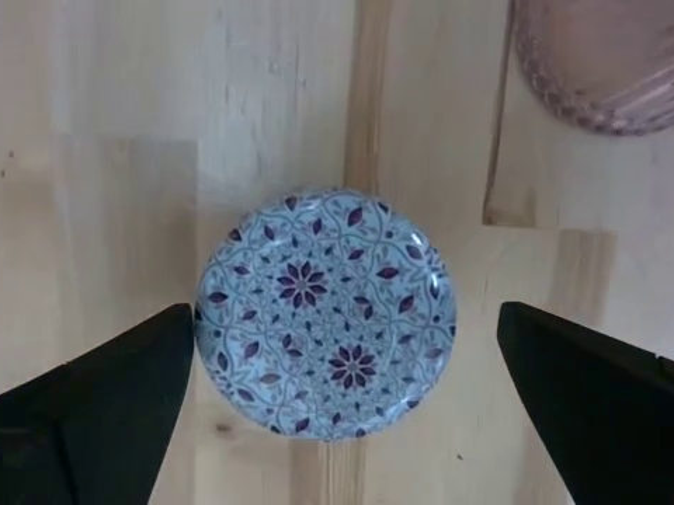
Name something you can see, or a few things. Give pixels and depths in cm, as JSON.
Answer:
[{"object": "patterned round puck", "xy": [325, 312], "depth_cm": 10.3}]

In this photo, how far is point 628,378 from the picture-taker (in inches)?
2.82

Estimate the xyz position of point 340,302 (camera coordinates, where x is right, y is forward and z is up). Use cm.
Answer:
(0.1, 10.3, -1.1)

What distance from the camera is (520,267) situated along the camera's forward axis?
148mm

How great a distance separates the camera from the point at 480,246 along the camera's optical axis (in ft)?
0.478

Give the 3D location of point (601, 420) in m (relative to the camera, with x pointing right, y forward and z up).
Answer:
(0.044, 0.077, -0.028)

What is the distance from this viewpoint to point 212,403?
150 millimetres

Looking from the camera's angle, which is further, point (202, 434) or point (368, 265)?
point (202, 434)

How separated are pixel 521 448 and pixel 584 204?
8.6 centimetres

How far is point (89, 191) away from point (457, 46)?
11.7 cm

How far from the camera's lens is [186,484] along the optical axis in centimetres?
15.6

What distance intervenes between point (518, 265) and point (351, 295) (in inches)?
2.79

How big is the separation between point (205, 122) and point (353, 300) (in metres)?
0.071

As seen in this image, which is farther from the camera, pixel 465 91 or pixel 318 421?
pixel 465 91

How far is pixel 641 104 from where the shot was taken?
13.7 centimetres

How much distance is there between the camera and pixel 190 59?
12.9 cm

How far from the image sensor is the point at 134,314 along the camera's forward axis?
5.62 inches

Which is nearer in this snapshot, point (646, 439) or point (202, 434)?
point (646, 439)
